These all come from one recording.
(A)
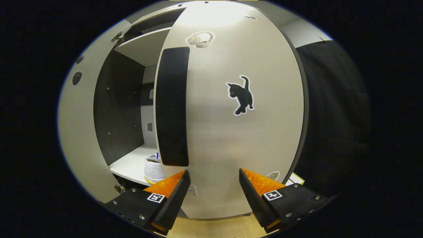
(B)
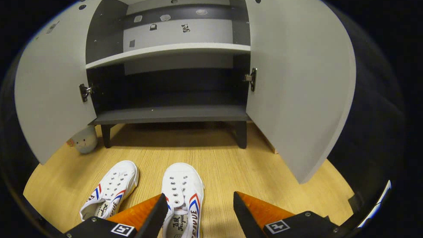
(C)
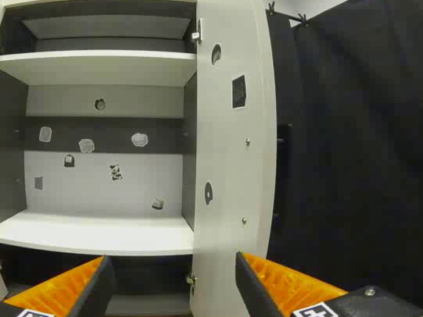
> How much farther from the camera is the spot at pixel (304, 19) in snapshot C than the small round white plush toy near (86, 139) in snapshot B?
83.1 cm
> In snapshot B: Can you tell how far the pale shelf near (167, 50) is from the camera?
about 29.4 cm
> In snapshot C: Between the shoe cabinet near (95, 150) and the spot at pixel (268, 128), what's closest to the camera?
the spot at pixel (268, 128)
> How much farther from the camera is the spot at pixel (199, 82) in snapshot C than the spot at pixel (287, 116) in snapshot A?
31.4 cm
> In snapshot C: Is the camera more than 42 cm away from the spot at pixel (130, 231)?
yes
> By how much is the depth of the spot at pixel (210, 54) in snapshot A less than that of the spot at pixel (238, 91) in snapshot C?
16.6 cm
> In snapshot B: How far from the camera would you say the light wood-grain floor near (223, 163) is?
about 35.6 cm
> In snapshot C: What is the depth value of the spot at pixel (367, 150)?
about 89.0 cm
